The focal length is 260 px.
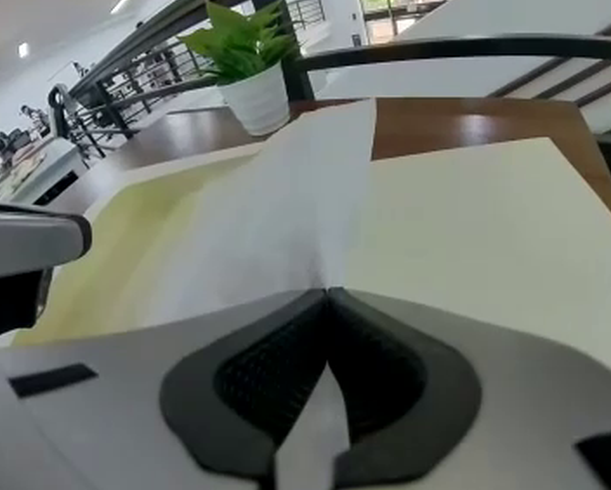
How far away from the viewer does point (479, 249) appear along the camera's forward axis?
0.554 feet

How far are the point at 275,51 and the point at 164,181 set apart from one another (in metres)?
0.230

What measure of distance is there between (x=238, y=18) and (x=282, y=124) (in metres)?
0.172

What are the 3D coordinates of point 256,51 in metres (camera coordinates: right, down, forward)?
(-0.072, -0.249, 0.280)

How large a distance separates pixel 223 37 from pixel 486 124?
0.368m

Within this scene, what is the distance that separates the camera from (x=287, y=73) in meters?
0.461

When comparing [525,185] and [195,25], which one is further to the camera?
[195,25]

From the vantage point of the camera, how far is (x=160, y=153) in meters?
0.491

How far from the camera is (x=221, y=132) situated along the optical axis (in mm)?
453

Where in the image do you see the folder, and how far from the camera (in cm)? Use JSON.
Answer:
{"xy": [511, 226], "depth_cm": 16.7}

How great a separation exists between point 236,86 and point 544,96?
1.990 m

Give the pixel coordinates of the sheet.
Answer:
(297, 181)

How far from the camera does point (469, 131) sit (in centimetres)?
24.1

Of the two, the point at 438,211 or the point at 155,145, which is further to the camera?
the point at 155,145

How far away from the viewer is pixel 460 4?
0.983 meters

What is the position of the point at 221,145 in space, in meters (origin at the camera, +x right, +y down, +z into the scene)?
(-0.147, -0.163, 0.415)

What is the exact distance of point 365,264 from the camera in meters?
0.196

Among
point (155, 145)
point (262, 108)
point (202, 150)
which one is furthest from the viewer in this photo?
point (155, 145)

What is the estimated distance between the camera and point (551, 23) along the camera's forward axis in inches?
30.54
